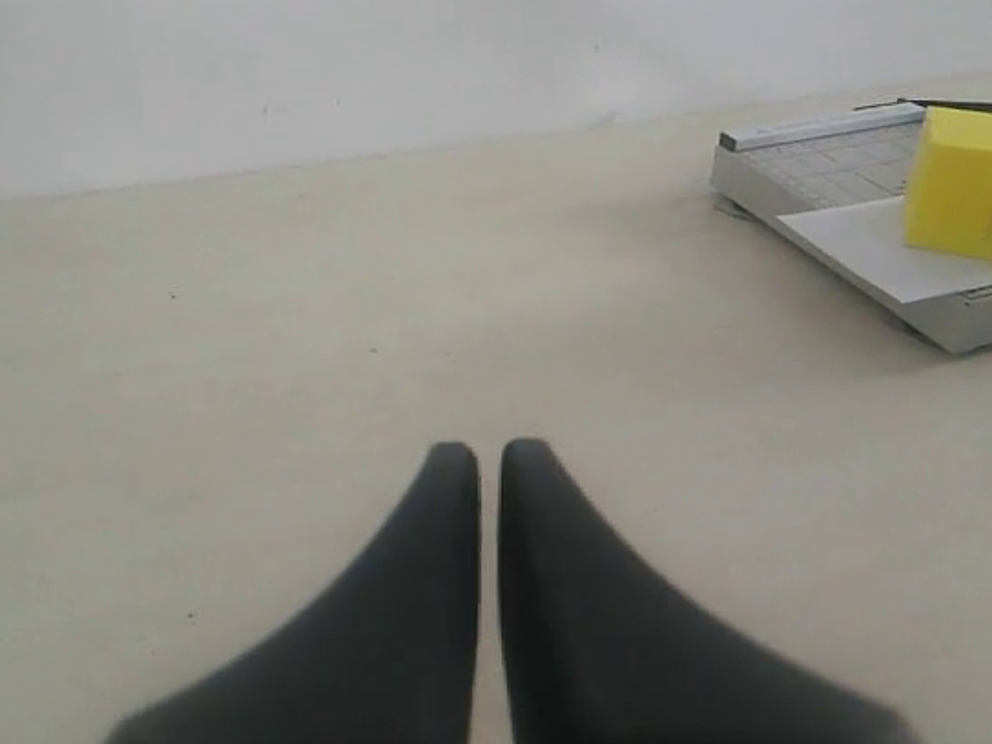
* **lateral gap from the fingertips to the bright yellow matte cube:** right: 26.5 cm
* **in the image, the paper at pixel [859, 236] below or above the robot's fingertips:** above
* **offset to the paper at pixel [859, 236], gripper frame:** right: 21.9 cm, then down: 6.9 cm, then forward: 37.2 cm
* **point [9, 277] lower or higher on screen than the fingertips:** higher
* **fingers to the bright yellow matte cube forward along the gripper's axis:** 34.2 cm
